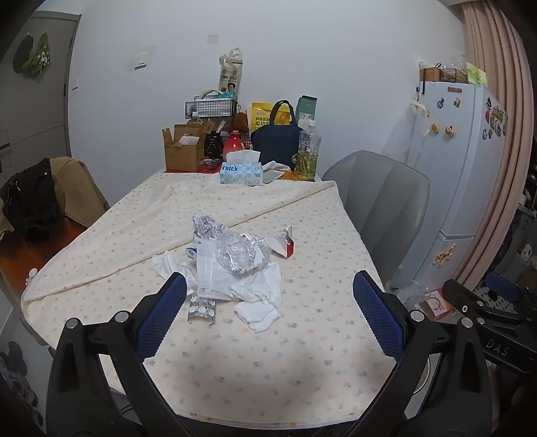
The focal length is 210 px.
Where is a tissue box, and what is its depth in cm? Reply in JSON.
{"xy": [248, 173], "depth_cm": 63.4}
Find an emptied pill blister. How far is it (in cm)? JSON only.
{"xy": [202, 307], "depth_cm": 24.3}
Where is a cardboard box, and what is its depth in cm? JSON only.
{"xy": [183, 158], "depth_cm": 73.4}
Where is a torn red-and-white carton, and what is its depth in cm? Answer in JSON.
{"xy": [282, 244], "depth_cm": 38.1}
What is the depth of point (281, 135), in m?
0.79
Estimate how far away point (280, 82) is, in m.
0.96
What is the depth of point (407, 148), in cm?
107.6
